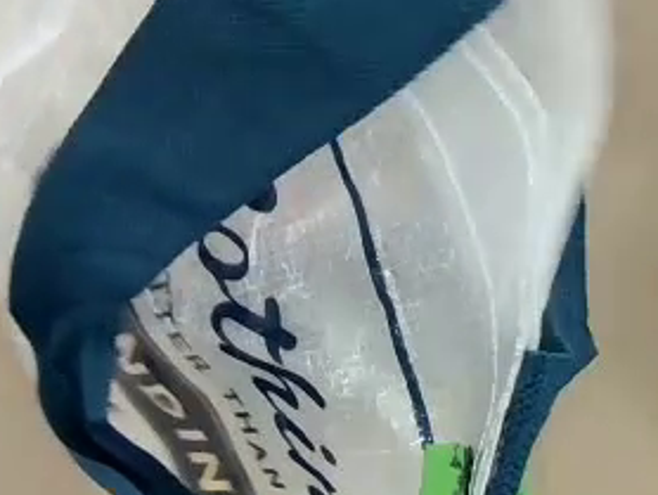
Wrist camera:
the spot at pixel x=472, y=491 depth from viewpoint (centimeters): 11.8
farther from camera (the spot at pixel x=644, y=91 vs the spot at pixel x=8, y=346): spot at pixel x=644, y=91
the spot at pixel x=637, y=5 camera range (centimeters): 48.4
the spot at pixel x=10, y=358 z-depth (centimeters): 36.9
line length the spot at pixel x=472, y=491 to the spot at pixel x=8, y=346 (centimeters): 30.1
